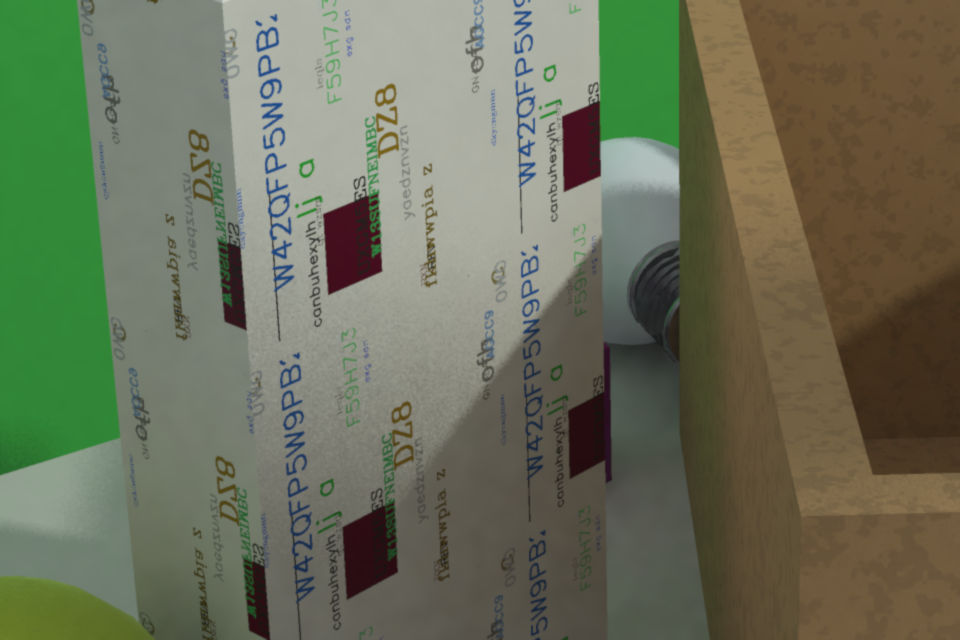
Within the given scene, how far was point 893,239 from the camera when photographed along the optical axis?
0.63m

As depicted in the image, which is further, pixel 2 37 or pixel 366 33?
pixel 2 37

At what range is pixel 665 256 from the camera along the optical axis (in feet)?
2.20

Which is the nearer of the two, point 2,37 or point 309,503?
point 309,503

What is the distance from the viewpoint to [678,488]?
0.64 meters

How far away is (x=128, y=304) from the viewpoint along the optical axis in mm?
481

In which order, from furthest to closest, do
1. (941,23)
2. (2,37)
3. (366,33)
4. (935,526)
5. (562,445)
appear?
(2,37)
(941,23)
(562,445)
(366,33)
(935,526)

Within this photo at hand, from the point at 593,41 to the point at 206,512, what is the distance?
0.11m

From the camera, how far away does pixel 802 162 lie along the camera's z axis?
624 mm

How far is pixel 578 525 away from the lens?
544mm

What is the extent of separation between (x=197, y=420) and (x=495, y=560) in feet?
0.26

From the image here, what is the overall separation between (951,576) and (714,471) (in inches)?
6.54

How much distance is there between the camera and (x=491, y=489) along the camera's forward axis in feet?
1.71

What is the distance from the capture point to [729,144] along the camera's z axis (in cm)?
51.5

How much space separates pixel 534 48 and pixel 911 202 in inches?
6.45

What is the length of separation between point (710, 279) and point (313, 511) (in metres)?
0.11

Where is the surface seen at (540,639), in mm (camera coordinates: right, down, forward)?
(12, 65, 545)

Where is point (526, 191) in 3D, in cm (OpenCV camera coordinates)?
(0.9, -2.4, 50.4)

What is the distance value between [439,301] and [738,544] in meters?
0.07

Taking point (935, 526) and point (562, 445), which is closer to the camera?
point (935, 526)

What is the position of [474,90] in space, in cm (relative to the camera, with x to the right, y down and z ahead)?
(-0.1, -4.2, 48.5)

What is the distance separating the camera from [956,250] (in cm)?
63.4

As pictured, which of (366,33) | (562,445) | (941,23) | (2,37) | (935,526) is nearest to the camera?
(935,526)
